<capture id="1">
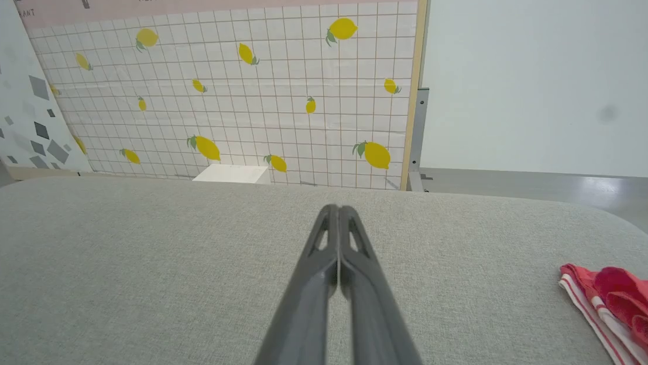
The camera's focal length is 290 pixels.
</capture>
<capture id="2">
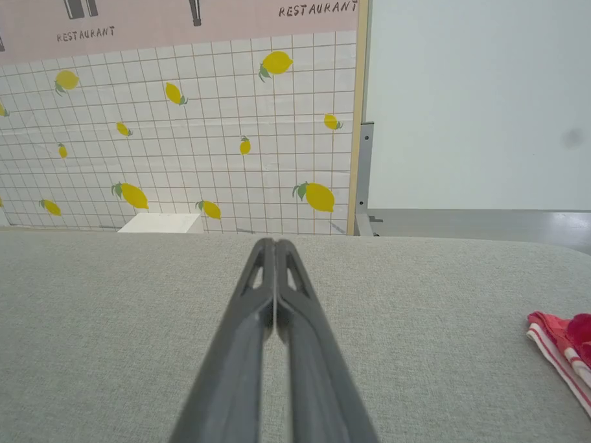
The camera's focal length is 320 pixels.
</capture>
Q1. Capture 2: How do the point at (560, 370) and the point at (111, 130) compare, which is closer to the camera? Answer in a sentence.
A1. Looking at the point at (560, 370) and the point at (111, 130), what sits nearer the lens is the point at (560, 370).

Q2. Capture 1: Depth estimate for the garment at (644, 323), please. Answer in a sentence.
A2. The distance between the lens and the garment at (644, 323) is 19.5 cm.

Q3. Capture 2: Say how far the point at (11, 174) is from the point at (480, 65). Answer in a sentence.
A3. The point at (11, 174) and the point at (480, 65) sit about 150.6 cm from each other.

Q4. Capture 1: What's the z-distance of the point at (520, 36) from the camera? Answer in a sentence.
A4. The point at (520, 36) sits 82.8 cm from the camera.

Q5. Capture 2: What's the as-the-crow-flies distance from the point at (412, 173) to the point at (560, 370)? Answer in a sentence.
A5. The real-world distance between the point at (412, 173) and the point at (560, 370) is approximately 86.1 cm.

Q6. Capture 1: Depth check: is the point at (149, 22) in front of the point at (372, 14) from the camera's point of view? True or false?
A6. false

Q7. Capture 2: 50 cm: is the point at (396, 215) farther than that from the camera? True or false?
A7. true

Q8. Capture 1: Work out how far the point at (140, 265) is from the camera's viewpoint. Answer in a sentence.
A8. The point at (140, 265) sits 30.5 cm from the camera.

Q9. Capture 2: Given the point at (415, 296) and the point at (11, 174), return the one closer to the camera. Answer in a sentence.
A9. Depth-wise, of the point at (415, 296) and the point at (11, 174), the nearer is the point at (415, 296).

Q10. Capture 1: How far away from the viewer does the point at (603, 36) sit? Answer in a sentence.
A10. The point at (603, 36) appears at a camera distance of 78.1 cm.

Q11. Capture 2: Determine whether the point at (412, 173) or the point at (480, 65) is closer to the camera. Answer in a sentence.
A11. In the depth comparison of the point at (412, 173) and the point at (480, 65), the closer one is the point at (480, 65).

